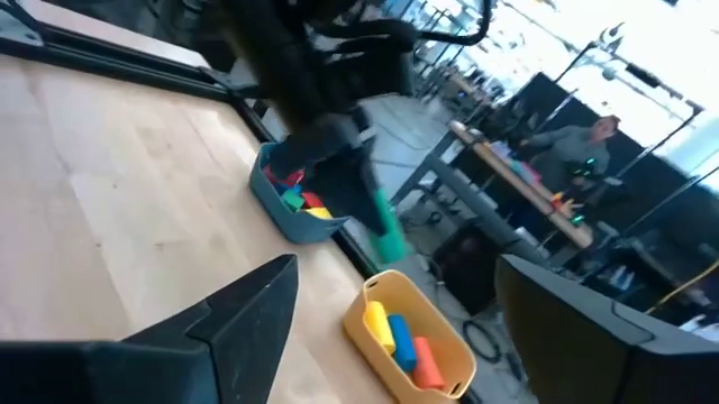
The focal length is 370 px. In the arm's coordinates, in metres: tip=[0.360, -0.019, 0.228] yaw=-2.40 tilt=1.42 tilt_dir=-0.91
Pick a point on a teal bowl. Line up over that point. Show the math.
Teal bowl: pixel (279, 208)
Going straight down, the gripper lands: below the picture
Offset right in the picture ≈ -0.017 m
Offset up in the picture ≈ 0.326 m
Picture right, in the arm's axes = (cos(yaw), sin(yaw)) = (cos(-2.40), sin(-2.40)) = (-0.737, -0.675)
Picture up, in the arm's axes = (-sin(yaw), cos(yaw)) = (0.675, -0.737)
Move = offset right * picture right + offset up * picture up = -0.017 * (-0.737, -0.675) + 0.326 * (0.675, -0.737) = (0.233, -0.229) m
Target = tip + move = (0.360, -0.019) + (0.233, -0.229) = (0.593, -0.248) m
Distance to move = sqrt(0.233^2 + (-0.229)^2) = 0.327 m
Lined up already (within 0.02 m)? 0.327 >= 0.02, so no
